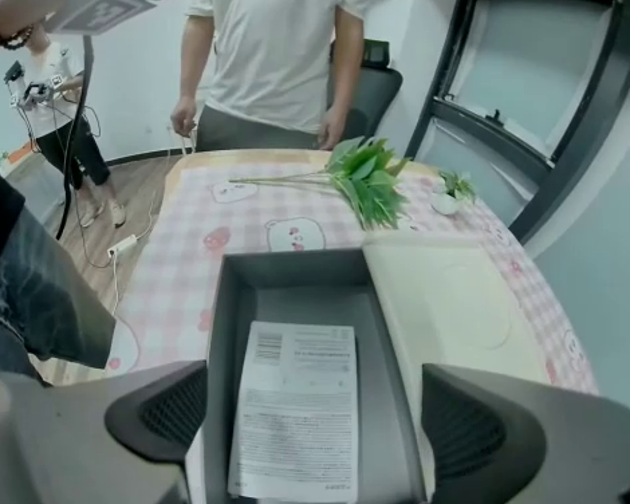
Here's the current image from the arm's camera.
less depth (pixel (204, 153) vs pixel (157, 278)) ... Pixel (157, 278).
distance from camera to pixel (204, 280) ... 20 cm.
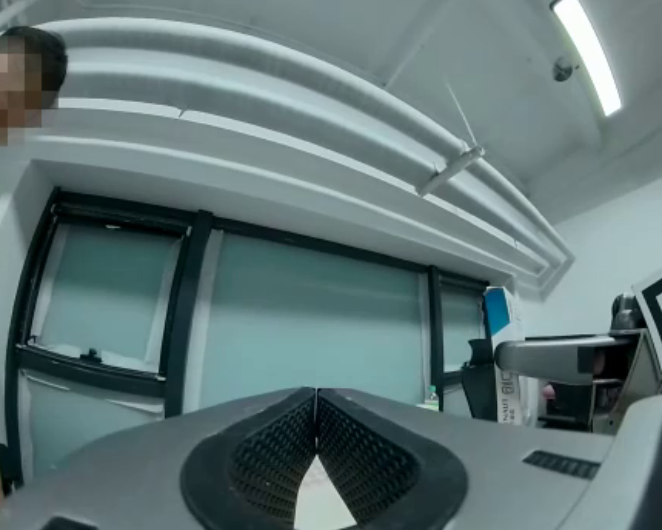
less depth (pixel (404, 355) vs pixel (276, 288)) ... Pixel (276, 288).
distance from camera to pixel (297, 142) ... 102 cm.
